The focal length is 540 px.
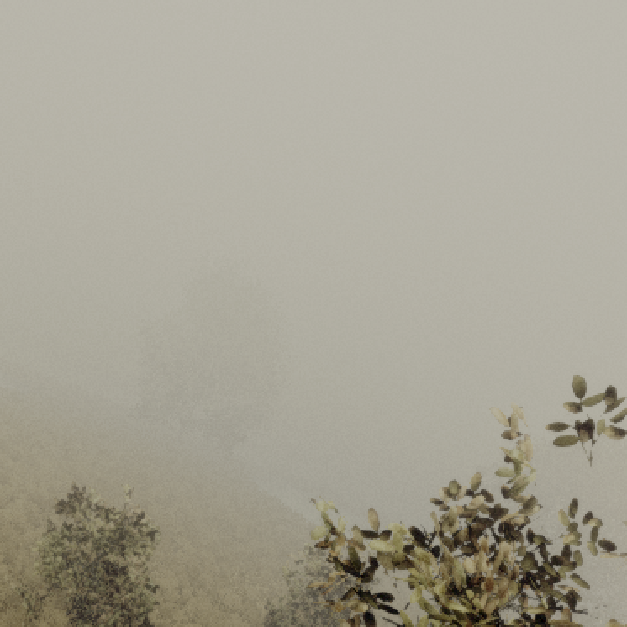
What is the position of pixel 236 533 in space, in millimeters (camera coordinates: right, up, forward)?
(-3902, -10862, 25557)

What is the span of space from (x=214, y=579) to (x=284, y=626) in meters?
5.17

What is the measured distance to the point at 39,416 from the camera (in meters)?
33.1

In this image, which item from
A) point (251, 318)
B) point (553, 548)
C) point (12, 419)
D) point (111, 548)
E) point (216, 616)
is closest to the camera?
point (111, 548)

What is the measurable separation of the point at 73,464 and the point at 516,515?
2346 centimetres

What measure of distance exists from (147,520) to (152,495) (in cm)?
1524

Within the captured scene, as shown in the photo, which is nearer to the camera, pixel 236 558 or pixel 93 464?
pixel 236 558

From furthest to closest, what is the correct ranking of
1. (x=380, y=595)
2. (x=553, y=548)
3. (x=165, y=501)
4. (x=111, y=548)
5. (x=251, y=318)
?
(x=251, y=318), (x=553, y=548), (x=165, y=501), (x=111, y=548), (x=380, y=595)

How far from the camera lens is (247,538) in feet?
81.7

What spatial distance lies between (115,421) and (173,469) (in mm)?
11967

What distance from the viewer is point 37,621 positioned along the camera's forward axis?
988 cm

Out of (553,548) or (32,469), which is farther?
(553,548)

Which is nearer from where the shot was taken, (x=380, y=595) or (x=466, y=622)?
(x=466, y=622)

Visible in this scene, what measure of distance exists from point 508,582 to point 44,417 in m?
32.7

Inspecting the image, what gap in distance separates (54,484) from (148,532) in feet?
35.1

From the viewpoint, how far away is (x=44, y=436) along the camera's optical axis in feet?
87.8

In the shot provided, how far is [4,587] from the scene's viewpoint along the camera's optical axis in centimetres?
1053
